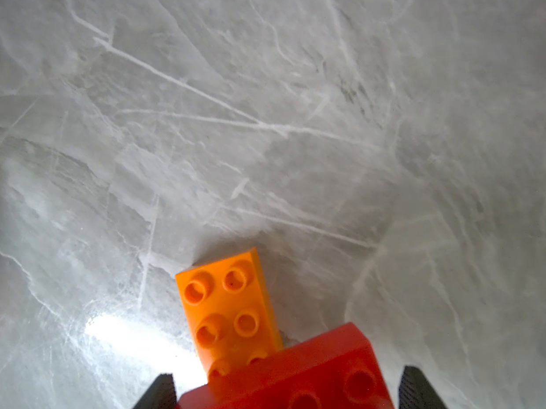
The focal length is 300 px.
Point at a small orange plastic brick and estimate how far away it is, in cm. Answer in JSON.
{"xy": [228, 307], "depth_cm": 11.5}
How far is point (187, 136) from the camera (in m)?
0.134
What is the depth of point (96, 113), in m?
0.138
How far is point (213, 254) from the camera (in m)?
0.136
